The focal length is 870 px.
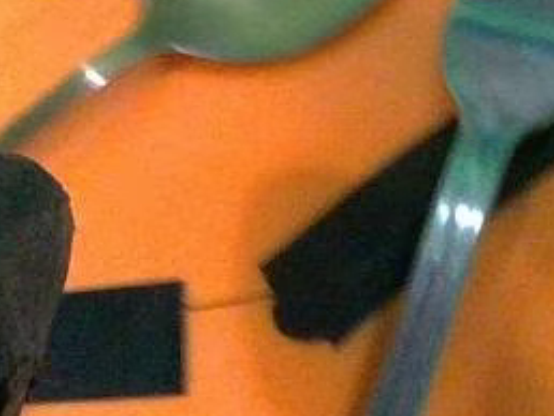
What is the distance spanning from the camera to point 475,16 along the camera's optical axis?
0.412 ft

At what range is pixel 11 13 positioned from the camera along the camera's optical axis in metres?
0.142

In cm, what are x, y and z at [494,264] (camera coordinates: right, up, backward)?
(2.9, -0.7, -11.6)

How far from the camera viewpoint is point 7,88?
140 mm

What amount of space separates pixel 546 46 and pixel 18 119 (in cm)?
8.1

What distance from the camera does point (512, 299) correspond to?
4.50 inches

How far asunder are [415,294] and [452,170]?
0.018 meters

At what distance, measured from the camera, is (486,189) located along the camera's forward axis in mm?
118

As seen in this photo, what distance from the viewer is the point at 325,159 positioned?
0.128m

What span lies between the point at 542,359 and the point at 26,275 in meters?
0.064

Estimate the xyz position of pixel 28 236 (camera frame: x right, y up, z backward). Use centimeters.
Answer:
(-2.4, -0.3, -8.7)

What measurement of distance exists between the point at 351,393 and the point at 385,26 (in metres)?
0.054

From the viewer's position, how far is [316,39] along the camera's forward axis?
13.0 cm

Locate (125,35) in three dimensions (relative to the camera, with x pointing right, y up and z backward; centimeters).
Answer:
(-2.4, 2.7, -13.6)

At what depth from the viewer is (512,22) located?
0.408 ft

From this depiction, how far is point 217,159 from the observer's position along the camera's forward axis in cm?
13.3
